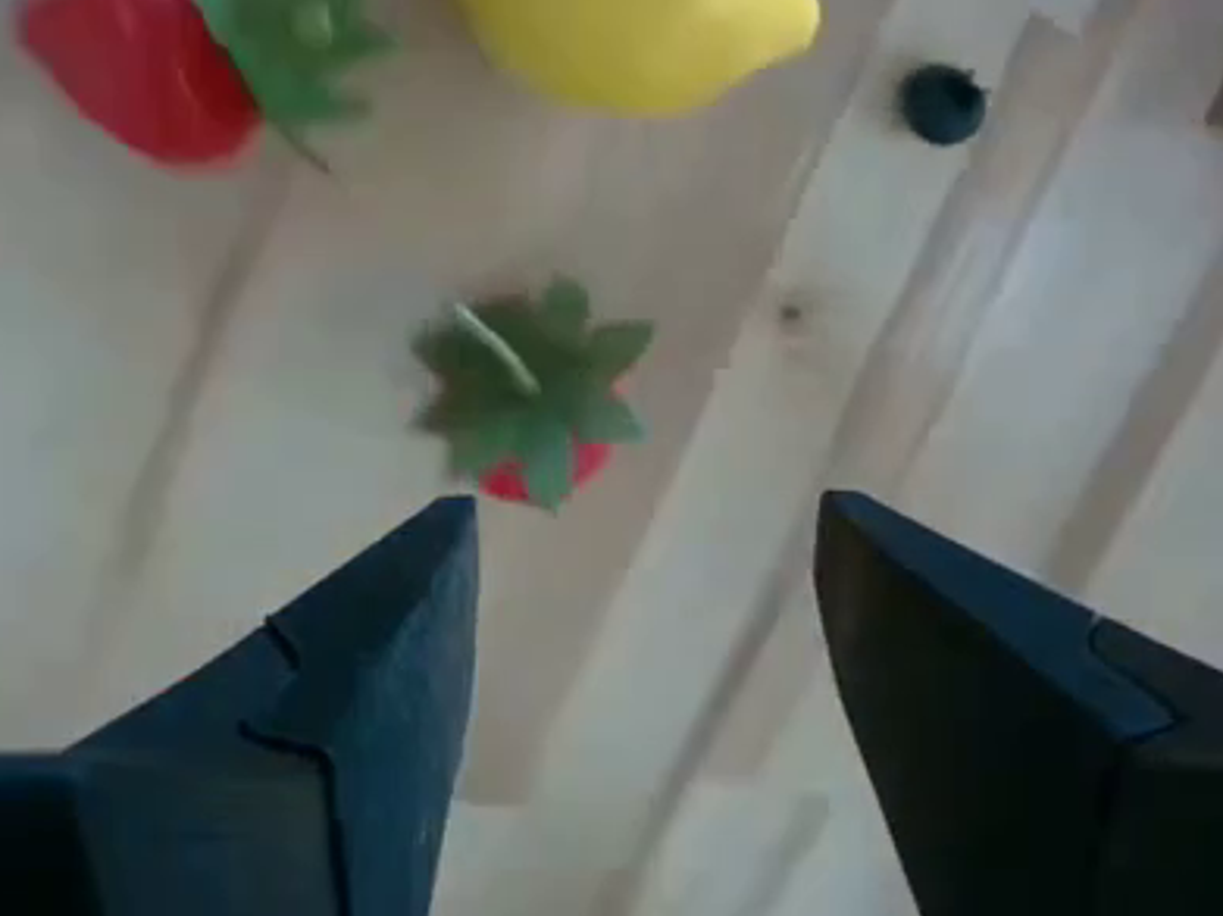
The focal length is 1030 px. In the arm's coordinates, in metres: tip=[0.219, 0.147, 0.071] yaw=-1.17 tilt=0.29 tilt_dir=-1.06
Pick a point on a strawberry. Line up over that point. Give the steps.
Strawberry: at (533, 417)
Spot straight below the gripper: (530, 377)
Offset right in the image ≈ 0.000 m
Offset up in the image ≈ -0.006 m
Image right, in the arm's axes = (cos(yaw), sin(yaw)) = (cos(-1.17), sin(-1.17)) = (0.390, -0.921)
Image up, in the arm's axes = (-sin(yaw), cos(yaw)) = (0.921, 0.390)
Move = offset right × image right + offset up × image up = 0.000 × (0.390, -0.921) + (-0.006) × (0.921, 0.390) = (-0.006, -0.002) m
New position = tip + move = (0.219, 0.147) + (-0.006, -0.002) = (0.213, 0.145) m
Length of the move = √((-0.006)² + (-0.002)²) = 0.006 m
Lined up before moving (within 0.02 m)? 0.006 < 0.02, so yes
